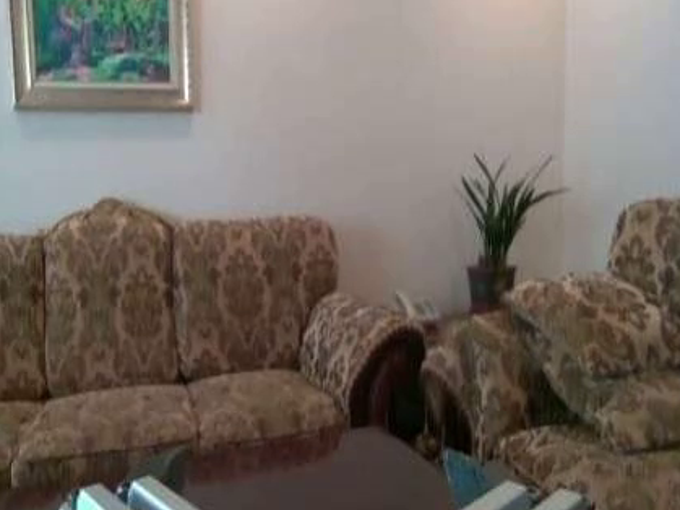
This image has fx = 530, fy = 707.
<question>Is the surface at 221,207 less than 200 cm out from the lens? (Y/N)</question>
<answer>N</answer>
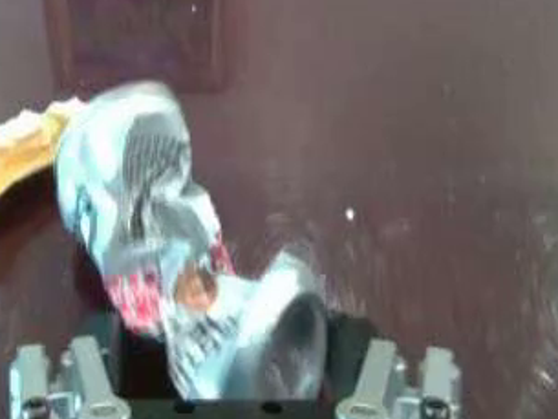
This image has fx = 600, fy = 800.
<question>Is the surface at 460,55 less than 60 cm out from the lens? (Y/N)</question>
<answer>Y</answer>
